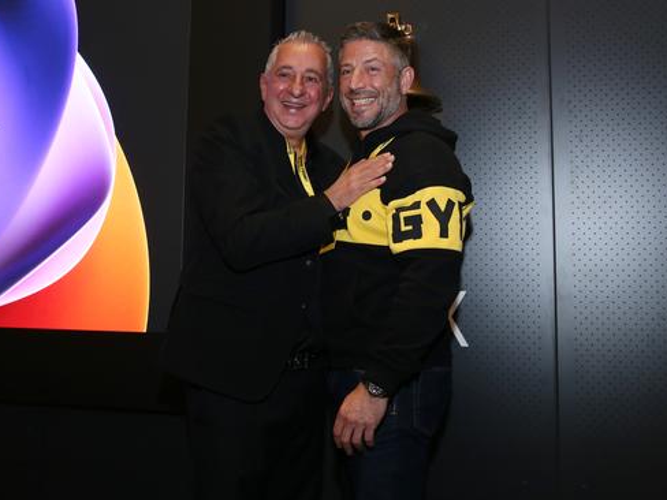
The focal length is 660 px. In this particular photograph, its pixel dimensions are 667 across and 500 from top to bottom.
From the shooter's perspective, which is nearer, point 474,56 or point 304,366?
point 304,366

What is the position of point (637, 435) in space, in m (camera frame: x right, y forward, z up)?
(0.93, 2.05, -0.57)

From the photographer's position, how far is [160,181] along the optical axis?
2.39m

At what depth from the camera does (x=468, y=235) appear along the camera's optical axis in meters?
2.17

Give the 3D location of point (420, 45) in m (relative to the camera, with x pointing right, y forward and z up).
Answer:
(0.30, 2.26, 0.70)

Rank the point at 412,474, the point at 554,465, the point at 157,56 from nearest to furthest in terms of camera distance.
the point at 412,474 < the point at 554,465 < the point at 157,56

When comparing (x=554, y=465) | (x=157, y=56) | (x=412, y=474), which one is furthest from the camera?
(x=157, y=56)

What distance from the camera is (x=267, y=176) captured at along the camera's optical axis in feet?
5.02

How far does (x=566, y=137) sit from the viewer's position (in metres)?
2.14

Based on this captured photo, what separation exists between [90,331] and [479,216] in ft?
4.71

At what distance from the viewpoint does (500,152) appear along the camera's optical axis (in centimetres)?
218

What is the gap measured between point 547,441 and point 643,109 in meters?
1.09

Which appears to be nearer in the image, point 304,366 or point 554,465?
point 304,366

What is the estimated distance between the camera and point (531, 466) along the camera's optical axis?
6.87ft

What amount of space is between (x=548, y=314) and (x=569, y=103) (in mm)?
686

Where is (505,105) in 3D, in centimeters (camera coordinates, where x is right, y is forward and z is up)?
(56, 219, 47)

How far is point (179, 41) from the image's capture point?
96.0 inches

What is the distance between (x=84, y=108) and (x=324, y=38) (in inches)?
37.8

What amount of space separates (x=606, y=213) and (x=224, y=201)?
1.28 metres

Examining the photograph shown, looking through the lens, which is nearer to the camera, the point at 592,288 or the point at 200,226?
the point at 200,226

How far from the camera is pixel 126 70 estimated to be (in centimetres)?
248

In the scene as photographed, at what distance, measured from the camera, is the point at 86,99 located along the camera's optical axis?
2.51 m

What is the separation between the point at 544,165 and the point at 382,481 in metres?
1.24
